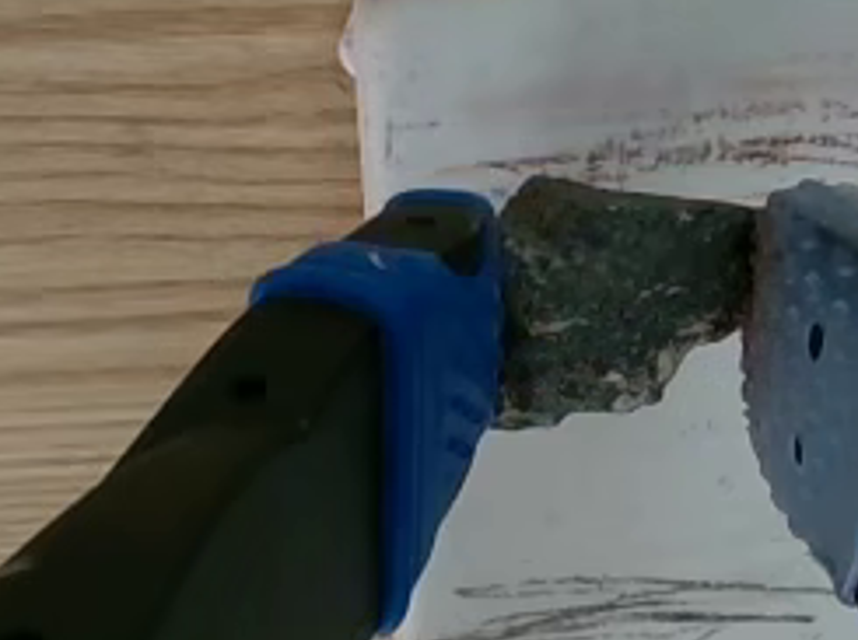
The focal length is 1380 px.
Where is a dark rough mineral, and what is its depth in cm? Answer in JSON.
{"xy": [604, 299], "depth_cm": 13.4}
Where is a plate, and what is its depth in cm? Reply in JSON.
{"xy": [667, 575], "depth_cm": 14.4}
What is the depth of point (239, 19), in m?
0.13
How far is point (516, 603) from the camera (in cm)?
14.3
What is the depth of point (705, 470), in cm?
13.9
